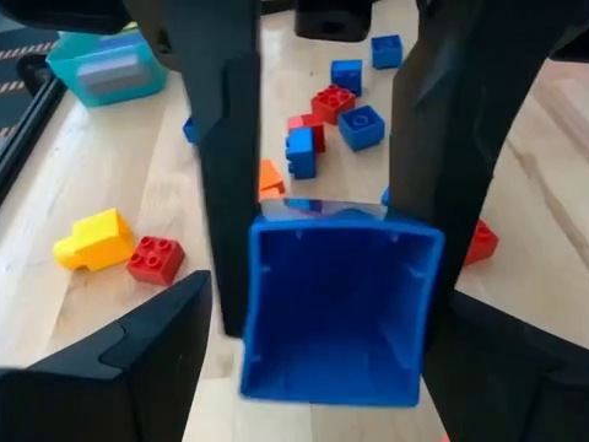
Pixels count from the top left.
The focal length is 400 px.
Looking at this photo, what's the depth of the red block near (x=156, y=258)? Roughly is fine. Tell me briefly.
Maybe 30 cm.
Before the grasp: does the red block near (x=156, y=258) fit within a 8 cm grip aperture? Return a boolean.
true
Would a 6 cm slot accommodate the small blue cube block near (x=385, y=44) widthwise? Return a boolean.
true
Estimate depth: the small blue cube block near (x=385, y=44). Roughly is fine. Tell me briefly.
The depth is 43 cm.
